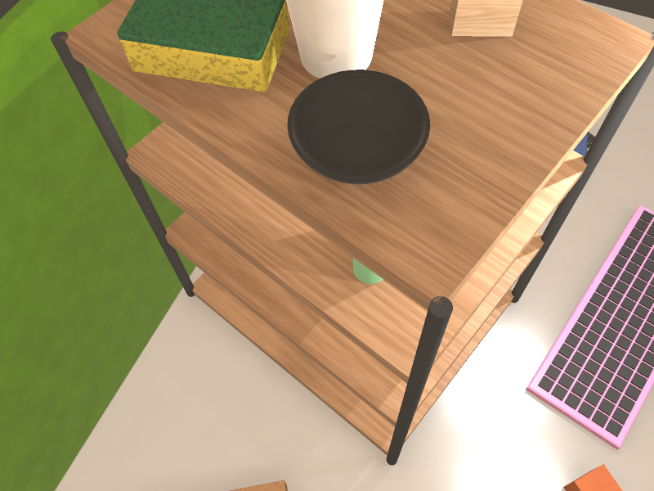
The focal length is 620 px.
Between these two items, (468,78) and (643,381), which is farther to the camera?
(643,381)

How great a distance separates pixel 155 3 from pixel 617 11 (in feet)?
3.382

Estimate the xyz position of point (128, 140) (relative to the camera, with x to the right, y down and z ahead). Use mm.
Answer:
(-364, -193, 1132)

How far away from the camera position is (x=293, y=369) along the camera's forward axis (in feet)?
2.732

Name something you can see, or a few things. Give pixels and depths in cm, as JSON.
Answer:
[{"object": "keyboard", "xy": [607, 341], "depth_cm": 83.9}, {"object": "bowl", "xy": [358, 126], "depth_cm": 43.6}]

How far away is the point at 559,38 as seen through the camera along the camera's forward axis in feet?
1.570

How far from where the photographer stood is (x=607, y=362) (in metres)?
0.825

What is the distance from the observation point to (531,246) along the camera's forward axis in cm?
73.9

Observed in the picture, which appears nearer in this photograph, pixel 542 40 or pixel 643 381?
pixel 542 40

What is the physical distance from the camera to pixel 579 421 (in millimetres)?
794

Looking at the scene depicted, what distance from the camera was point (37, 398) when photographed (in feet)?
3.794

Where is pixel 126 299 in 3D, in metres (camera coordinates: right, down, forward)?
(-0.434, 0.117, 1.332)

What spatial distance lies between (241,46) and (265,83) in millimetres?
33

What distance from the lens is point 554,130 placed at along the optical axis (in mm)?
434

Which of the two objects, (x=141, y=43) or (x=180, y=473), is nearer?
(x=141, y=43)

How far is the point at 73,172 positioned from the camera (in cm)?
102.3

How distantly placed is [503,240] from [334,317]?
0.567 feet

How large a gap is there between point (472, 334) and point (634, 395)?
0.281 metres
